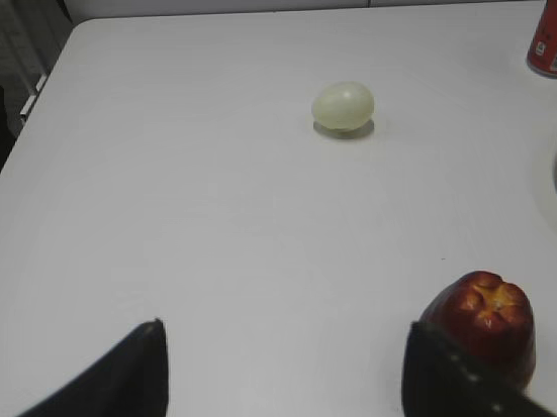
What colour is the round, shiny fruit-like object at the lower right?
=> Dark red
The apple at <484, 321>, left or right of the fingertips, and how much? Tell me briefly.
=> About 11 centimeters to the right.
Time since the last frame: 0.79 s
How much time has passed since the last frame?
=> 0.79 s
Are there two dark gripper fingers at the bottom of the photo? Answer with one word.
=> Yes
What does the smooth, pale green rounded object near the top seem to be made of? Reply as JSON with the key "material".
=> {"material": "plastic"}
How far past the fingertips, in the pointing direction, is the apple at <484, 321>? Tell me briefly.
=> 14 centimeters from the fingertips.
